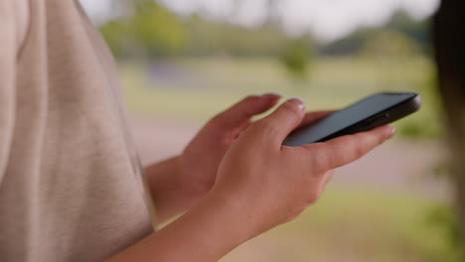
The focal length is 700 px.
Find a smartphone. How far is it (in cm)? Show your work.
Location: (358, 117)
Opposite edges: (283, 143), (420, 97)
Apparent size = √((420 - 283)² + (143 - 97)²) = 145 px
Actual size ≈ 12.5 cm
Depth = focal length · actual size / apparent size = 700 · 12.5 / 145 = 60.3 cm
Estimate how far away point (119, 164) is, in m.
0.543
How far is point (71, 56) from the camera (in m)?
0.534
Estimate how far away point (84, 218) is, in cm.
54.2
